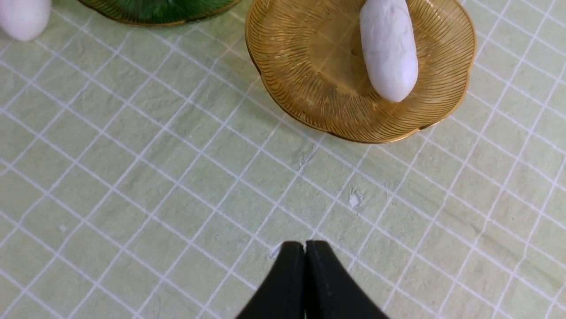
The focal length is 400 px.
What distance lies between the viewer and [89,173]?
15.95 inches

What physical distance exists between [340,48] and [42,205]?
1.165 ft

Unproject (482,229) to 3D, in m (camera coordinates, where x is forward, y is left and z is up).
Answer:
(0.424, -0.201, -0.066)

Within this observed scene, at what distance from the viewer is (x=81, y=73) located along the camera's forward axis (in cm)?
43.2

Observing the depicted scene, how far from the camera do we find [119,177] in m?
0.406

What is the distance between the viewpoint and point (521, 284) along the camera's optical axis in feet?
1.352

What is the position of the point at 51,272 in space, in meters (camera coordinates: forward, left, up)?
(0.376, 0.224, -0.099)

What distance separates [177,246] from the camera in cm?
39.3

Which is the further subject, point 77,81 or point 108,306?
point 77,81

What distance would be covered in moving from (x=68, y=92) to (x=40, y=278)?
7.46 inches

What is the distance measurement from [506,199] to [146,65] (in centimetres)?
41.7

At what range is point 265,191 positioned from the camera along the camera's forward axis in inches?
16.35

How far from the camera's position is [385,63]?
420 mm

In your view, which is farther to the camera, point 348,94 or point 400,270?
point 348,94

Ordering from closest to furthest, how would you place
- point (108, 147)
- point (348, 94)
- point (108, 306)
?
point (108, 306) → point (108, 147) → point (348, 94)

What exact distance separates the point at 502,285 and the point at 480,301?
2.9cm

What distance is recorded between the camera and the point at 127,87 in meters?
0.433
